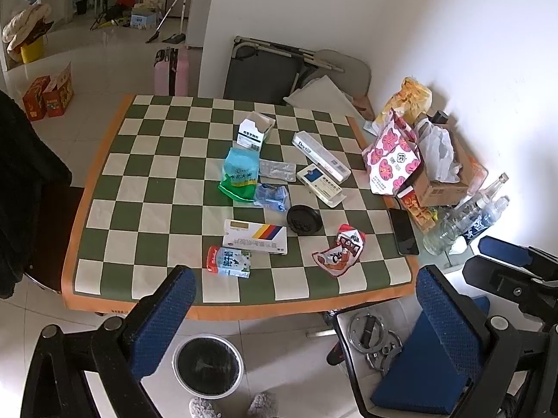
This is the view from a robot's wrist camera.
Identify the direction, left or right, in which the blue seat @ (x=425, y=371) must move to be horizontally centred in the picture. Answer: left
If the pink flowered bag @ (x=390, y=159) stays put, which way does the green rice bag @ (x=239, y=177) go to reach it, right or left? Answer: right
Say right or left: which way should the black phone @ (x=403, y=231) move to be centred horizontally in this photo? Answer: left
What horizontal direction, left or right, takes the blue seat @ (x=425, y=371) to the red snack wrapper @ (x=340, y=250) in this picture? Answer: left
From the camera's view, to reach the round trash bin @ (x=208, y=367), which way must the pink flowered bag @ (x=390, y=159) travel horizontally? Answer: left
